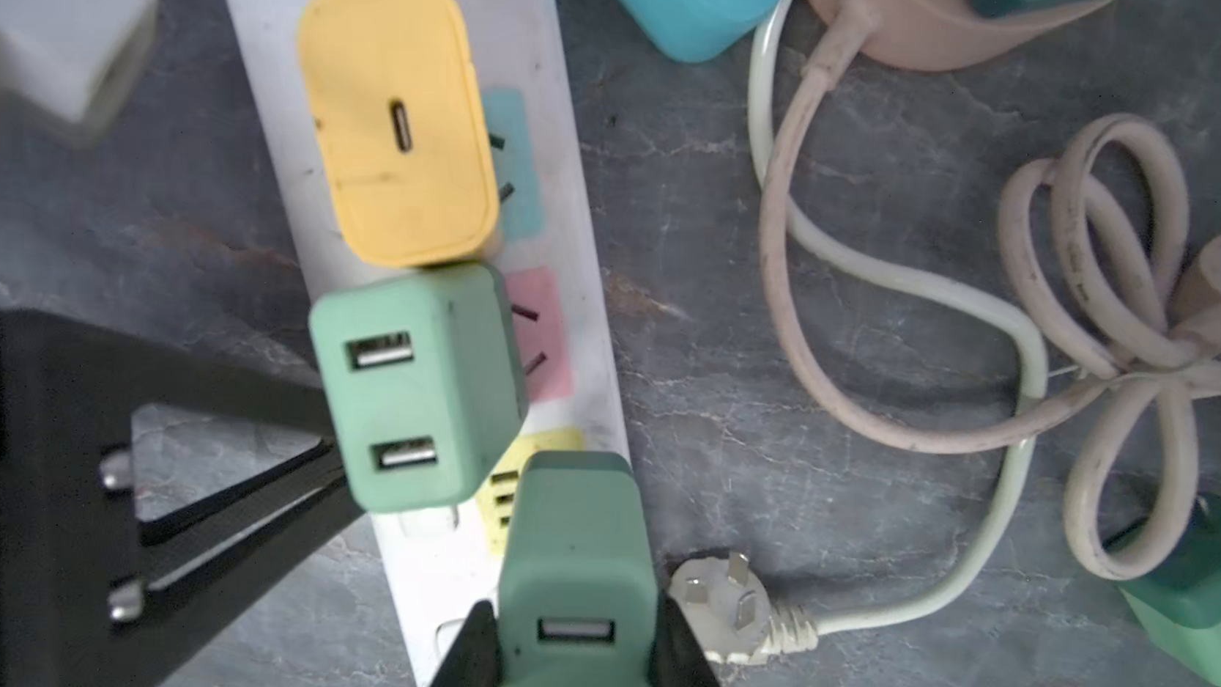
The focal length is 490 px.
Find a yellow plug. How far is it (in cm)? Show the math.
Location: (384, 48)
Edges: (317, 141), (481, 105)
Span in pixels = √((481 − 317)² + (141 − 105)²) = 168 px
Actual span ≈ 2.9 cm
Distance = focal length × actual span / span in pixels = 490 × 2.9 / 168 = 8.5 cm
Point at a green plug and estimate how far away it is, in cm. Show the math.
Location: (580, 592)
Edges: (499, 614), (655, 622)
Span in pixels = √((655 − 499)² + (622 − 614)²) = 156 px
Actual span ≈ 2.5 cm
Distance = focal length × actual span / span in pixels = 490 × 2.5 / 156 = 7.9 cm
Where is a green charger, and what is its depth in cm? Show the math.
Location: (414, 338)
Edges: (399, 277), (456, 504)
Span in pixels = √((456 − 399)² + (504 − 277)²) = 234 px
Actual span ≈ 4.1 cm
Distance = focal length × actual span / span in pixels = 490 × 4.1 / 234 = 8.6 cm
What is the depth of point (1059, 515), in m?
0.180
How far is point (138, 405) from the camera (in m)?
0.093
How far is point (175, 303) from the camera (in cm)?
15.8
